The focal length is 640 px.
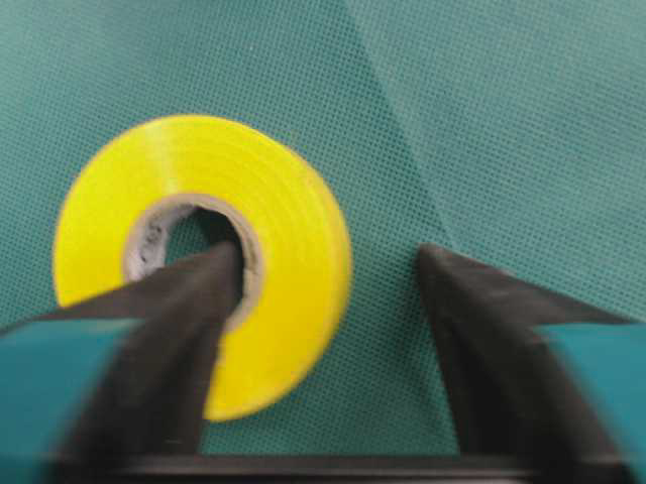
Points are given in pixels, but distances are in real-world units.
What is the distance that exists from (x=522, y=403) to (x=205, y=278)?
0.070 metres

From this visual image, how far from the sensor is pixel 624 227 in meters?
0.154

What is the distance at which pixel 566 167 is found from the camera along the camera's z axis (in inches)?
6.13

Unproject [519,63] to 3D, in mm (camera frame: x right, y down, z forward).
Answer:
(51, -43, 157)

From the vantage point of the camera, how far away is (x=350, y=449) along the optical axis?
167mm

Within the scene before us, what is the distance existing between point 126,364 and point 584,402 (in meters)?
0.067

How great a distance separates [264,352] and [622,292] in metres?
0.087

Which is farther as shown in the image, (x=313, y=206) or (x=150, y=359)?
(x=313, y=206)

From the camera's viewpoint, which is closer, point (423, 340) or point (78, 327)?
point (78, 327)

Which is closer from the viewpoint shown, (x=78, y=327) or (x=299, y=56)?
(x=78, y=327)

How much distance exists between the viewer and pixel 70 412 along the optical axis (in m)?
0.090

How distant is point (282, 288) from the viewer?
5.74 inches

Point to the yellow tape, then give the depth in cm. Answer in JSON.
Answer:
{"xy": [272, 201], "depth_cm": 14.6}

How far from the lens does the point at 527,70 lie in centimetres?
15.7

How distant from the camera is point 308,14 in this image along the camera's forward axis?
16.6 cm

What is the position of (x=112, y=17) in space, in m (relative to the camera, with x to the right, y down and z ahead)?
(-0.055, -0.061, 0.176)

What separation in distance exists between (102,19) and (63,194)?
1.96 inches

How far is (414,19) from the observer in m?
0.161
